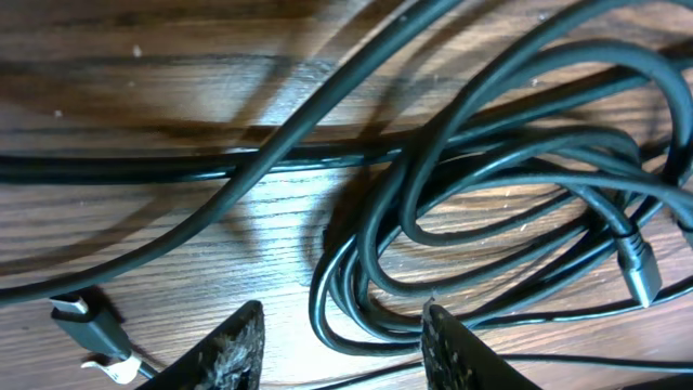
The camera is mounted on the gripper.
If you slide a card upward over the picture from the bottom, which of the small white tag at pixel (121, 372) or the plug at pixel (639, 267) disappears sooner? the small white tag
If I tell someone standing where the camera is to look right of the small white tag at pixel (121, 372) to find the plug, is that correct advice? yes
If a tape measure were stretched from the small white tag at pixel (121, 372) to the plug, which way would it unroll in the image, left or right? right
